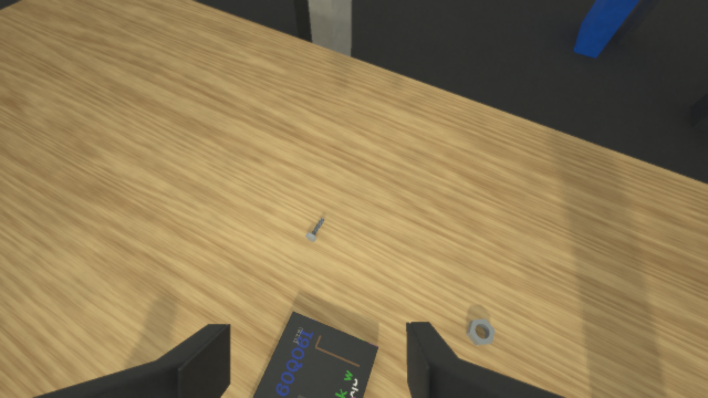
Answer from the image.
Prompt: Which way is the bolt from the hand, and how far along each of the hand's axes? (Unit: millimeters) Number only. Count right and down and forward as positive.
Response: (-42, -20, 304)

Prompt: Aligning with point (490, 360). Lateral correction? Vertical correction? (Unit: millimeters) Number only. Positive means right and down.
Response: (165, 120)

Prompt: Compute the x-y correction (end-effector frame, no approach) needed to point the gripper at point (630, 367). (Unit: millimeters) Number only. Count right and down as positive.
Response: (321, 127)

